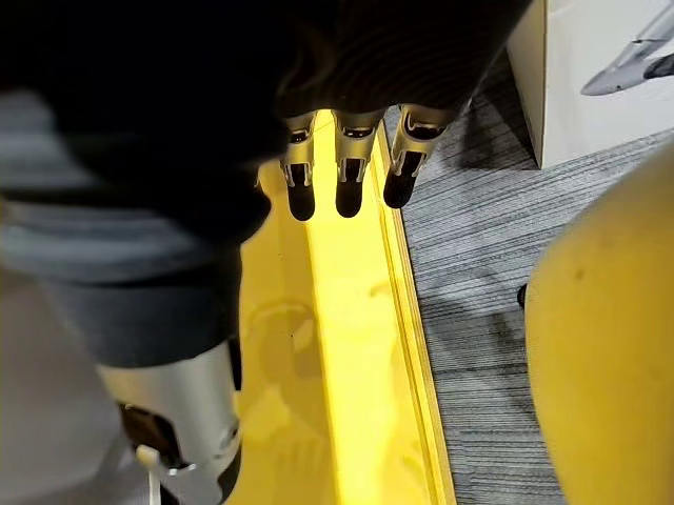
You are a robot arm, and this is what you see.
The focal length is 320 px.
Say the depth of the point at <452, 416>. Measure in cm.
~57.1 cm
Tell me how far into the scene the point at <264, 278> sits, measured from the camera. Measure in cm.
~50.0 cm
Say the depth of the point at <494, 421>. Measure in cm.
~53.5 cm
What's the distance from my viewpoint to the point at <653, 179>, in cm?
~11.4 cm
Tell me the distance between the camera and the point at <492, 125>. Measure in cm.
~56.2 cm
